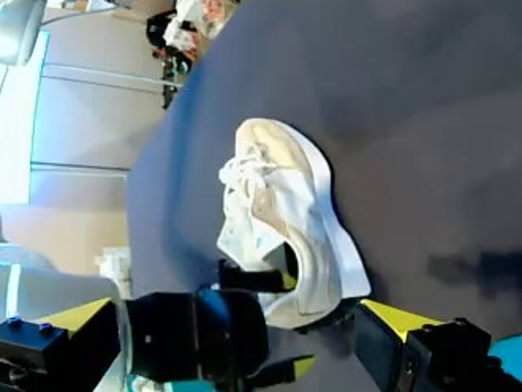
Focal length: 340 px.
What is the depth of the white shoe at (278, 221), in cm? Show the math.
Real span ~ 13.8 cm
Edge pixels: (217, 243), (330, 204)
Apparent span = sqrt((330 - 217)**2 + (243 - 204)**2) = 120 px
Depth = focal length * real span / apparent span = 340 * 13.8 / 120 = 39.1 cm
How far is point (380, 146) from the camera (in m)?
0.34
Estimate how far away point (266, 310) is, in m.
0.30
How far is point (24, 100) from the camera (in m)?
1.63
